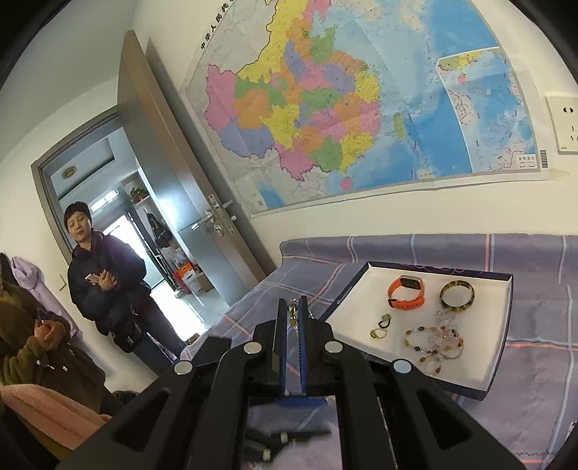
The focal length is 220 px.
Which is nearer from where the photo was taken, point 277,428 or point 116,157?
point 277,428

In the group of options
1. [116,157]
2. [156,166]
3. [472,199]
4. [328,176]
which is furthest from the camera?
[116,157]

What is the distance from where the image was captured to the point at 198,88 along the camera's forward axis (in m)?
0.589

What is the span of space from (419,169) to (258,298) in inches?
19.27

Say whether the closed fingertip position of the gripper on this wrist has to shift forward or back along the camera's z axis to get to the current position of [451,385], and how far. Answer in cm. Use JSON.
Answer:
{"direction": "forward", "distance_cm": 3.2}

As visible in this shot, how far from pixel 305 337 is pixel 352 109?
40.4 centimetres

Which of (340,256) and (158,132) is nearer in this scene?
(340,256)

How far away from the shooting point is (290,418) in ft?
0.828

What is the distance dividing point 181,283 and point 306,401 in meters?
3.565

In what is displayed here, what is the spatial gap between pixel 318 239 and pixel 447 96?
0.501 meters

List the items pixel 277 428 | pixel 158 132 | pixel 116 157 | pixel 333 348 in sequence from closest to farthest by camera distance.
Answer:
pixel 333 348 < pixel 277 428 < pixel 158 132 < pixel 116 157

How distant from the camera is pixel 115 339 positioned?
852mm

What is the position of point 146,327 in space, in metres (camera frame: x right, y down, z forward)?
(-0.799, 0.426, 0.993)

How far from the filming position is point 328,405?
24.8 centimetres

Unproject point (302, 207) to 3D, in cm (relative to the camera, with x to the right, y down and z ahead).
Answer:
(3.4, -12.3, 62.8)

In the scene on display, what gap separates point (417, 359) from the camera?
23.7 centimetres

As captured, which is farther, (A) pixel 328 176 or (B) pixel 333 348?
(A) pixel 328 176

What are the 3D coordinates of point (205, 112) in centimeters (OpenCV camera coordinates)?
(-31.2, -50.6, 65.5)

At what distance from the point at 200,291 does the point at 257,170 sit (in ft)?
9.427

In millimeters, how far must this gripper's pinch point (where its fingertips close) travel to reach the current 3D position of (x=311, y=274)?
438

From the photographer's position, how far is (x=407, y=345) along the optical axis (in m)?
0.264

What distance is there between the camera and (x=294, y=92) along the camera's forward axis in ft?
1.287

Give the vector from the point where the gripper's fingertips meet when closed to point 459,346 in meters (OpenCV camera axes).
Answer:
(0.222, 0.091, 0.080)

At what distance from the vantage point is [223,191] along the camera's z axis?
899 millimetres

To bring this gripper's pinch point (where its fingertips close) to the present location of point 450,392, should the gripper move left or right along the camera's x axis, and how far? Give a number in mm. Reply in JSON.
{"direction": "right", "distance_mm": 186}

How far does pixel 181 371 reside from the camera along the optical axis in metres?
0.061

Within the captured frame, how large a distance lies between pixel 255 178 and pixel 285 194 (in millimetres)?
137
